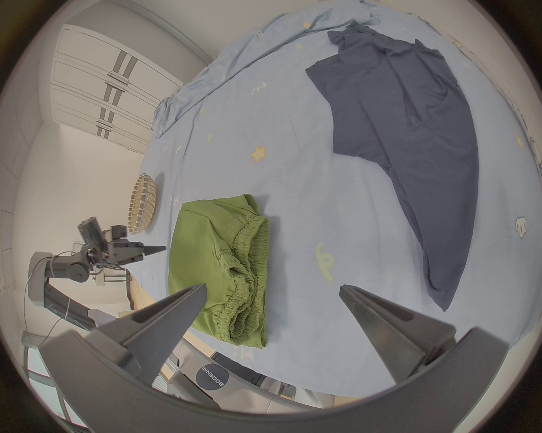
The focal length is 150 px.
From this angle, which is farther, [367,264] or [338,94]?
[338,94]

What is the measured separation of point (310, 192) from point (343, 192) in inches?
1.88

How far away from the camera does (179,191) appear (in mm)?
420

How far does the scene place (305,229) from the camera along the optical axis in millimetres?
205

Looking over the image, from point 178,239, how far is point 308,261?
0.266 meters

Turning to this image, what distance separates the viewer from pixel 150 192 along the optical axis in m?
0.480

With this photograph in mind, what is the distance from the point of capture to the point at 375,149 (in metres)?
0.159

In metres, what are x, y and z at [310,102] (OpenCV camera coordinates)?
(0.079, -0.227, 0.239)

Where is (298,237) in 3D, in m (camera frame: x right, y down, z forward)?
(0.041, 0.031, 0.208)

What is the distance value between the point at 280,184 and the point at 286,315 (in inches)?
8.15

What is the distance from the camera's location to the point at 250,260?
201mm

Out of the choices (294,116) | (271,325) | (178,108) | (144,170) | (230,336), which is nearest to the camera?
(230,336)

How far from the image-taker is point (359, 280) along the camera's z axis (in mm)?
156

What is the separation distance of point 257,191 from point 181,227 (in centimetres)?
18.3

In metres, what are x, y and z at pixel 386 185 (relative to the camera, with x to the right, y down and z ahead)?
(0.151, -0.040, 0.157)

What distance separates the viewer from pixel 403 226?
0.454 ft

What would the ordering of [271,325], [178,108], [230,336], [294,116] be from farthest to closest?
1. [178,108]
2. [294,116]
3. [271,325]
4. [230,336]

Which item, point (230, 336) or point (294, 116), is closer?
point (230, 336)

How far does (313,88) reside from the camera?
0.239 meters

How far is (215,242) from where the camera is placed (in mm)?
201

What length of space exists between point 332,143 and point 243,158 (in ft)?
0.587

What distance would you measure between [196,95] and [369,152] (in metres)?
0.805

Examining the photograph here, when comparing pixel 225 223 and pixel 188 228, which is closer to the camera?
pixel 225 223
